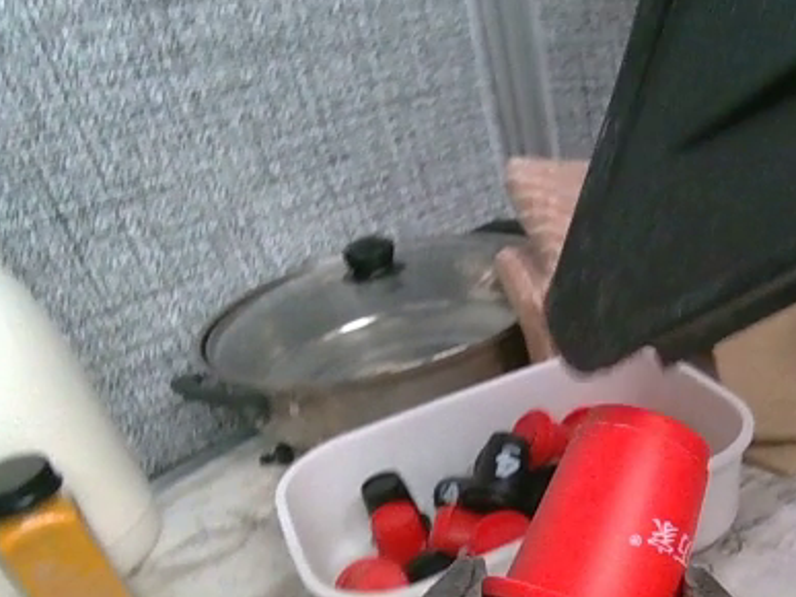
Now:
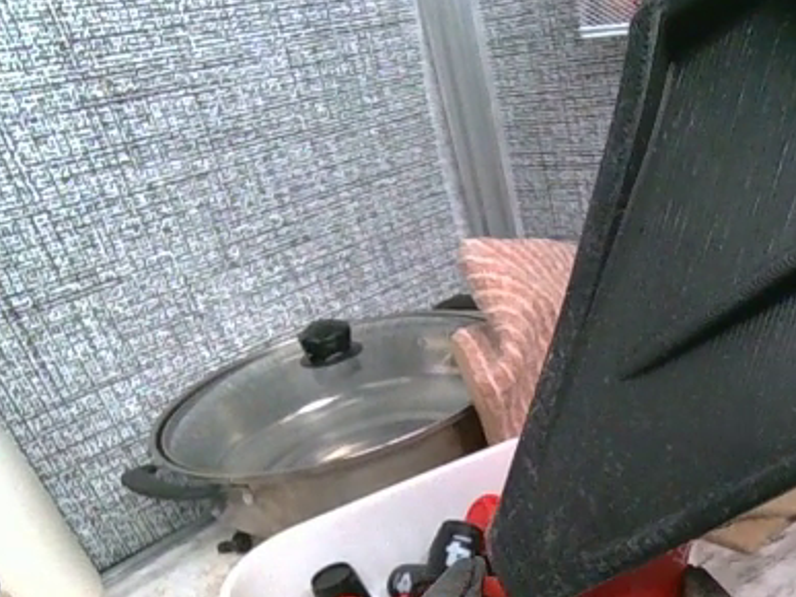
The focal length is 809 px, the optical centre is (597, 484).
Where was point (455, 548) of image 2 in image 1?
[505, 458]
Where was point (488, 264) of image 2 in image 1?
[534, 184]
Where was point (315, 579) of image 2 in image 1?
[365, 486]
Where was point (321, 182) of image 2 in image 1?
[361, 99]
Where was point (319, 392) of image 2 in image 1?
[361, 310]
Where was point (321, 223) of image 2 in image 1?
[360, 141]
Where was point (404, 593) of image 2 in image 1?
[450, 504]
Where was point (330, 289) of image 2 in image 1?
[367, 210]
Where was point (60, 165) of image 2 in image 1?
[106, 69]
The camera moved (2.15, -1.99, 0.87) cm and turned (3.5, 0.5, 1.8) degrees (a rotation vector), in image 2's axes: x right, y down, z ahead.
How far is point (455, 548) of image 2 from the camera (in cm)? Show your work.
Same point in image 1: (505, 458)
Lens distortion: small
Corrected for the turn = (505, 458) rotated by (-3.5, -0.5, -1.8) degrees = (498, 510)
Parallax in x = 498 - 455 = 43 px
Pixels from centre = 498 - 597 = -99 px
Depth = (focal length · move right - pixels from centre · move ahead) / parallax = (809 · 2.15 - (-99) · 0.87) / 43 = (1739.35 - (-86.13)) / 43 = 1825.48 / 43 = 42.5 cm
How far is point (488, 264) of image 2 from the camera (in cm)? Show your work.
Same point in image 1: (534, 184)
Lens distortion: small
Corrected for the turn = (534, 184) rotated by (-3.5, -0.5, -1.8) degrees = (520, 241)
Parallax in x = 520 - 488 = 32 px
Pixels from centre = 520 - 597 = -77 px
Depth = (focal length · move right - pixels from centre · move ahead) / parallax = (809 · 2.15 - (-77) · 0.87) / 32 = (1739.35 - (-66.99)) / 32 = 1806.34 / 32 = 56.4 cm
